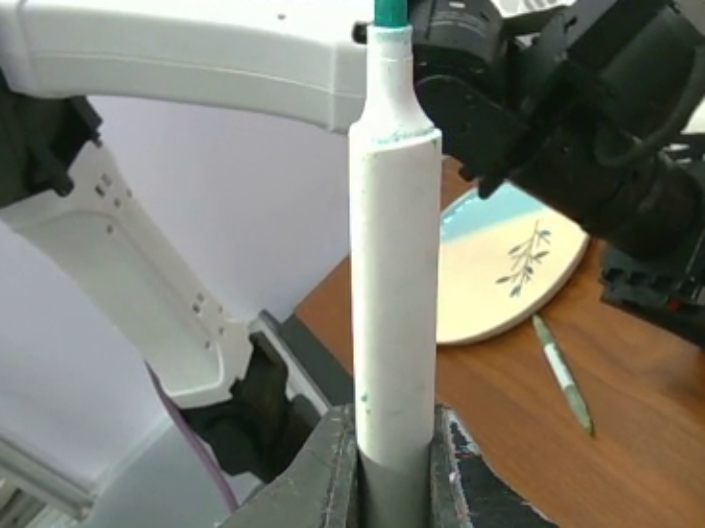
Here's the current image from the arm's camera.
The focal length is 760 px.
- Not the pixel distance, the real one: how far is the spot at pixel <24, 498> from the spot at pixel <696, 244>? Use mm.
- It comes to 1023 mm.
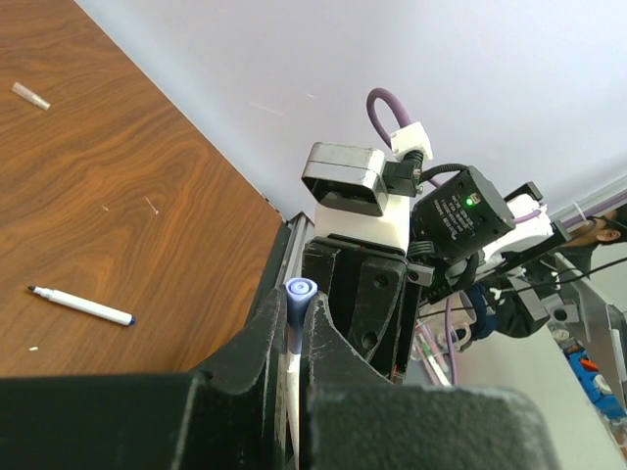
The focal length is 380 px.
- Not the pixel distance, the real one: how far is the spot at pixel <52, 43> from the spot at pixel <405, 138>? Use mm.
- It comes to 493 mm.
